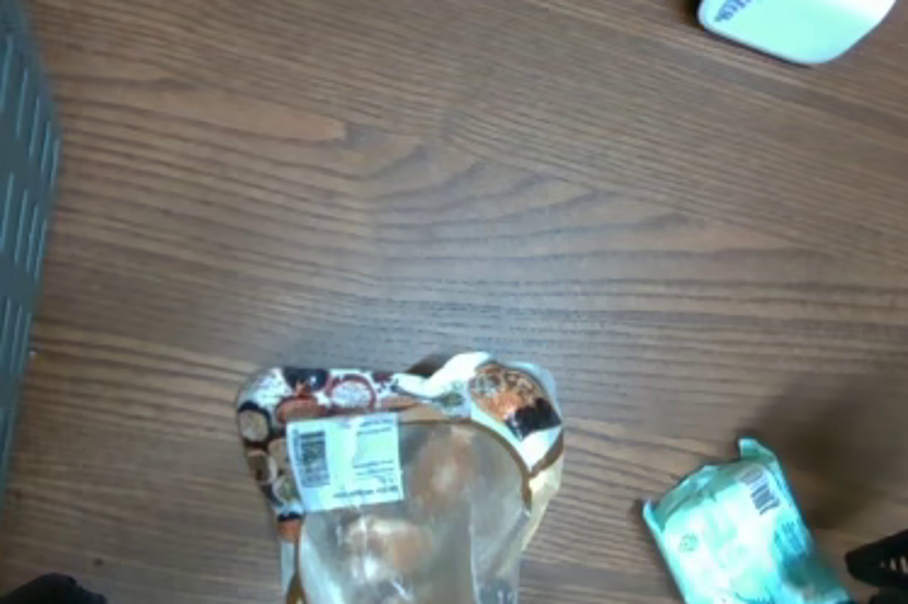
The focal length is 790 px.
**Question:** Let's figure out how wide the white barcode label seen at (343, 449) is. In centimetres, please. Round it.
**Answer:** Around 5 cm

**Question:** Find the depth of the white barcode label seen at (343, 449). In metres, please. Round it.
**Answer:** Around 0.34 m

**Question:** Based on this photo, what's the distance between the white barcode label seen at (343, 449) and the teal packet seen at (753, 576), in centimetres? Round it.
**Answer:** Around 21 cm

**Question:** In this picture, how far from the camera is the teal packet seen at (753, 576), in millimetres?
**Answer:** Around 389 mm

